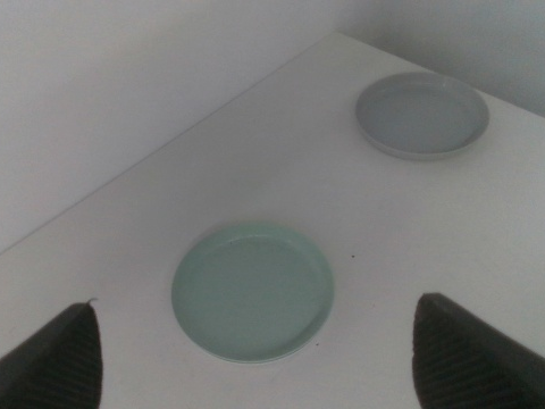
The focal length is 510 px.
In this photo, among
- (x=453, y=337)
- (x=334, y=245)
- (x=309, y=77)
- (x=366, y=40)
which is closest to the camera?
(x=453, y=337)

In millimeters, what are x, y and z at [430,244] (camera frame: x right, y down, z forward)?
(188, 48, 627)

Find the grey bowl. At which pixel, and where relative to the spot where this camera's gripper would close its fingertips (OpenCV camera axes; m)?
(421,116), offset (0.218, -0.158, 0.640)

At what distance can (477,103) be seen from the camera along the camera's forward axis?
2.494 ft

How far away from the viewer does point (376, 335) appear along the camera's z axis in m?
0.559

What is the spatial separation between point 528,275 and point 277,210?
301 millimetres

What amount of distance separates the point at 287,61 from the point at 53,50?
43.2cm

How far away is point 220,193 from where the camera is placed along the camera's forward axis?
72.3 cm

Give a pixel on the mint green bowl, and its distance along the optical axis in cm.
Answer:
[253,291], 60.2 cm

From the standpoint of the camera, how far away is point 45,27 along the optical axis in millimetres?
558

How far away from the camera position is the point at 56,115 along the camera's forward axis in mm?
625

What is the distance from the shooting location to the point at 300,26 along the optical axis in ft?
2.880

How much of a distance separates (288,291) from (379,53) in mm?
484

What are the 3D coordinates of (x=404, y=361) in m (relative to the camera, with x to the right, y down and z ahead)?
(0.135, 0.161, 0.538)

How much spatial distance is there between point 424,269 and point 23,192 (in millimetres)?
504

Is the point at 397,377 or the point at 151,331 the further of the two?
the point at 151,331

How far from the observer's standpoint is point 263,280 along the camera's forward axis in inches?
24.09

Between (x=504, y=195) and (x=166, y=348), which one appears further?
(x=504, y=195)

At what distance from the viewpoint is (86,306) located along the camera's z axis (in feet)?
0.371
